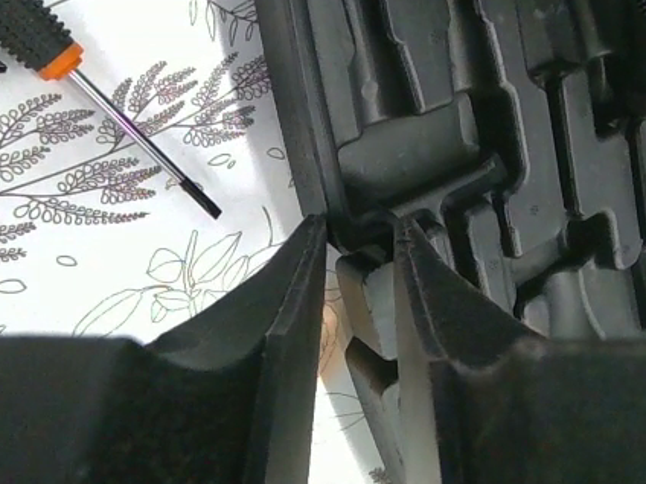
If you had to point to where the tool case near column 448, row 57 isn't, would you point right or left of centre?

left

If this photo were mirrored left to right, would the part of the tool case near column 448, row 57 end up on the right half?

no

